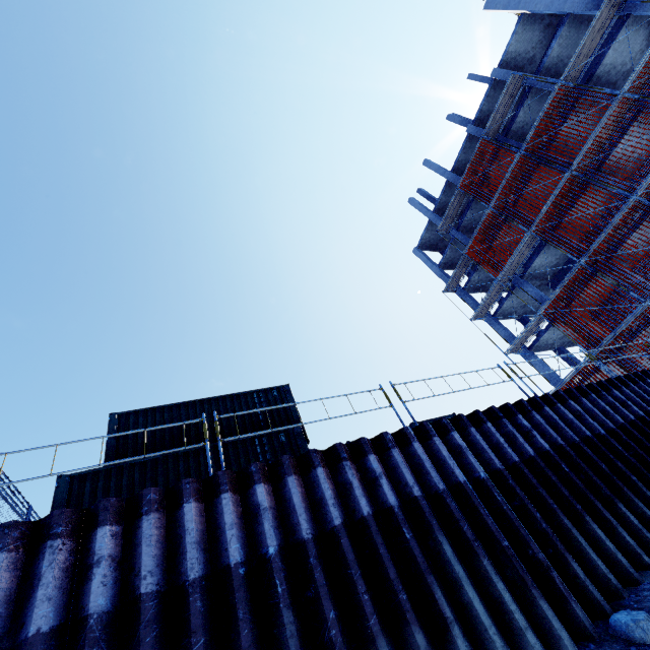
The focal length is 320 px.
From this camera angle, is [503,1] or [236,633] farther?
[503,1]

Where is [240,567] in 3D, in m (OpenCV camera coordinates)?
(-1.08, 3.09, 4.14)

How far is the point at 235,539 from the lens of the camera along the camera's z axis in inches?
171

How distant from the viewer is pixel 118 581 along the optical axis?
3.88 metres

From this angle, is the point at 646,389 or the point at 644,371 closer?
the point at 646,389

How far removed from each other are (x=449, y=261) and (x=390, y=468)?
31.0 meters

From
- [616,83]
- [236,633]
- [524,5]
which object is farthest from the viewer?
[524,5]

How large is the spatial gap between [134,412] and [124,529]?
7.52 meters

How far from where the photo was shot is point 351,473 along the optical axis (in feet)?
17.8

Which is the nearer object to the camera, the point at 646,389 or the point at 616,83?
the point at 646,389

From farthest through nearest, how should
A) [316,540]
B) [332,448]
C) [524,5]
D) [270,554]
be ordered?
1. [524,5]
2. [332,448]
3. [316,540]
4. [270,554]

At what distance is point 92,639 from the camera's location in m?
3.40

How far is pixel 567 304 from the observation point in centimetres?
2053

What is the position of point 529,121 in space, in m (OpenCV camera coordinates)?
(16.11, -16.03, 25.58)

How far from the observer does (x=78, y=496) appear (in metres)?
7.54

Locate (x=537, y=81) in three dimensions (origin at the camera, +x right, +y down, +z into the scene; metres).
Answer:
(15.15, -17.32, 23.14)

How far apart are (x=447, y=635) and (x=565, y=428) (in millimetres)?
5410

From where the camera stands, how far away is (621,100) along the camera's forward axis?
1781 centimetres

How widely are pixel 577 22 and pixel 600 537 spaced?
31421 mm

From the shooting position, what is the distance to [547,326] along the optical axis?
78.3 feet

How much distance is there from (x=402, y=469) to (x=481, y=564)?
166 centimetres

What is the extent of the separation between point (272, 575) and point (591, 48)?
1182 inches

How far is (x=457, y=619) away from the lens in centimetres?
436
